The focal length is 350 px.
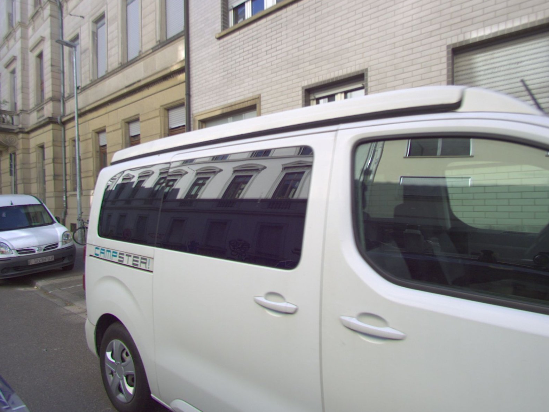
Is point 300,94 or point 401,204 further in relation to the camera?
point 300,94

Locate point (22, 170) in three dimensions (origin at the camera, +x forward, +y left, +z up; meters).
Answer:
(15.58, 11.52, 1.59)

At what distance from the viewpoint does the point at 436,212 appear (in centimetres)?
123

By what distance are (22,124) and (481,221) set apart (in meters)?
19.3

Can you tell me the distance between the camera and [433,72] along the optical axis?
1282mm

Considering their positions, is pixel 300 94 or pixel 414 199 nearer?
pixel 414 199

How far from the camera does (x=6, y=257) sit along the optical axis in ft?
21.1

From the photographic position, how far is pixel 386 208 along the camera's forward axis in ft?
4.28

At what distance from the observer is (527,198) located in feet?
3.43

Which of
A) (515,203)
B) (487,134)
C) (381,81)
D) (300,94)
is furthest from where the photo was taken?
(300,94)

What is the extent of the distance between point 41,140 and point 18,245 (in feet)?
33.3

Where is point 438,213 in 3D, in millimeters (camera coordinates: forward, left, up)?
(1188, -555, -24)

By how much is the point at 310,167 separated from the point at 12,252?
283 inches

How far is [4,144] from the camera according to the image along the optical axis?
51.1ft

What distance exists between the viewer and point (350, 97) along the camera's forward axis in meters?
1.36

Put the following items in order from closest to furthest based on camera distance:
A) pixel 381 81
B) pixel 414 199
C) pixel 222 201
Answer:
pixel 414 199, pixel 381 81, pixel 222 201

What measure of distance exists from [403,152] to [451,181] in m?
0.23

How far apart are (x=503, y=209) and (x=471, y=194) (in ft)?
0.33

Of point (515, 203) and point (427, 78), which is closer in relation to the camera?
point (515, 203)

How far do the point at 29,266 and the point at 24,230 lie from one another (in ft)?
3.22

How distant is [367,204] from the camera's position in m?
1.23

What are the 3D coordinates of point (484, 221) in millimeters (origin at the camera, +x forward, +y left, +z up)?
(1107, -659, -47)

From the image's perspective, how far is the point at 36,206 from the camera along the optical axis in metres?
8.13
